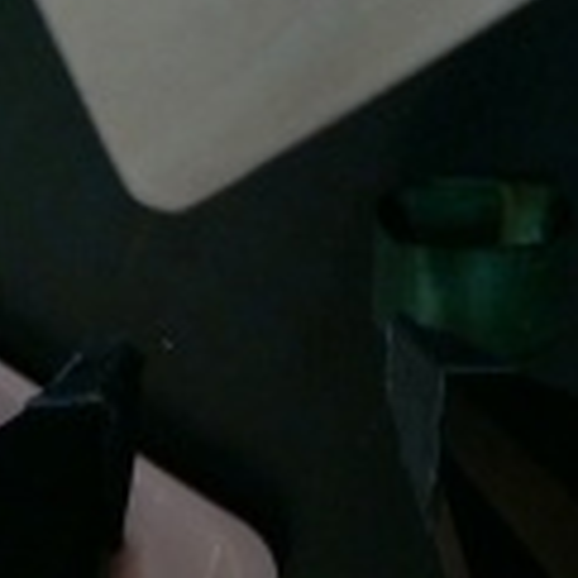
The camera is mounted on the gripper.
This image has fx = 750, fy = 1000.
1. How far does point column 160, row 470 lie from the point of view of this shot?
Roughly 21 cm from the viewpoint.
2. depth of the pink tray at column 183, row 523
Approximately 21 cm.
3. Give me the depth of point column 503, row 45.
Point column 503, row 45 sits about 17 cm away.
4. Which is further into the scene, point column 561, row 188 or point column 174, row 494?
Farther: point column 174, row 494
5. What's the camera depth reading for point column 446, row 236?
About 18 cm.
